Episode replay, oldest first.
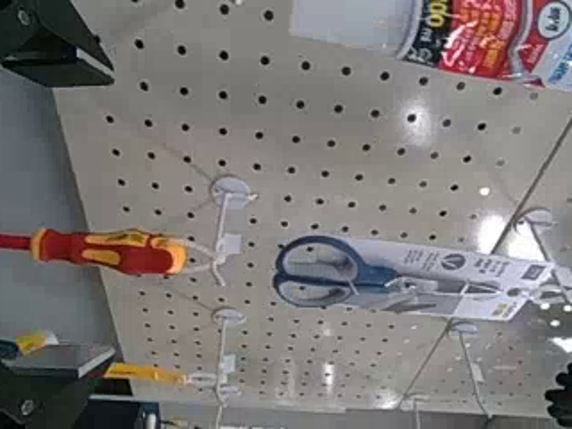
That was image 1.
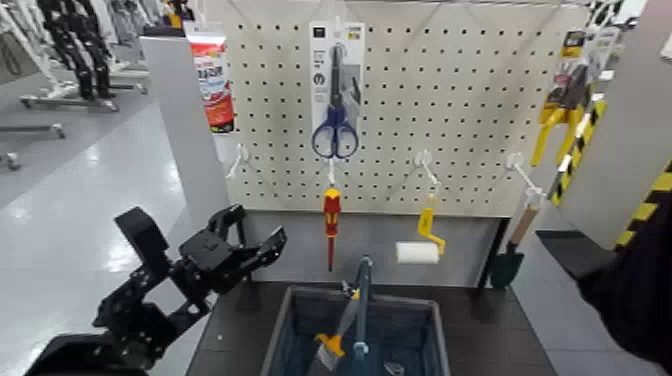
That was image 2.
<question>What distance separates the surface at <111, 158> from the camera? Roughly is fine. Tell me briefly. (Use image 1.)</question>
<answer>Approximately 32 cm.</answer>
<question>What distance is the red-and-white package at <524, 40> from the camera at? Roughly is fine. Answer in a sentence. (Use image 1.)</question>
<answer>The red-and-white package at <524, 40> sits about 18 cm away.</answer>
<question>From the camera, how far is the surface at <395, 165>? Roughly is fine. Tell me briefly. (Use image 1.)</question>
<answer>Close to 32 cm.</answer>
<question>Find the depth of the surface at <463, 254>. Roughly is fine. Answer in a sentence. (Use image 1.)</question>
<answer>The camera is 27 cm from the surface at <463, 254>.</answer>
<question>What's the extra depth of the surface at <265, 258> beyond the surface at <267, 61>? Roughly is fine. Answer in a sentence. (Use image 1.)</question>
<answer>Depth difference is 11 cm.</answer>
